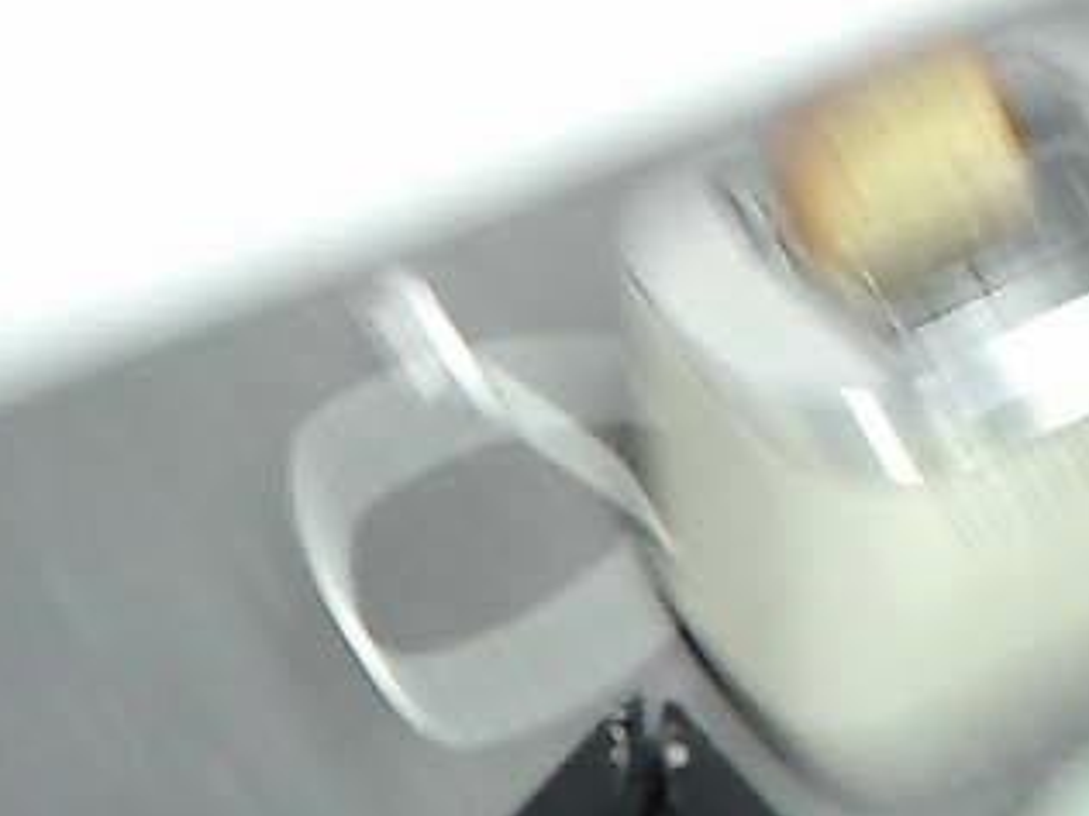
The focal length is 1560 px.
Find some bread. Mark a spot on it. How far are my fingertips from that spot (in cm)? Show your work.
Where the fingertips would meet: at (644, 754), depth ≈ 13.3 cm
Bread: at (901, 170), depth ≈ 57.1 cm
Forward = object depth − fingertip depth = 57.1 − 13.3 = 43.8 cm
Right of the fingertips ≈ 9.3 cm
Down from the fingertips ≈ -12.5 cm
Straight-line distance = √(forward² + right² + down²) = √(43.8² + 9.3² + (-12.5)²) = 46.5 cm
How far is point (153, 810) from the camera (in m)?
0.624
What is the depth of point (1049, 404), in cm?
51.7
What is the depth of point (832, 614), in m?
0.551
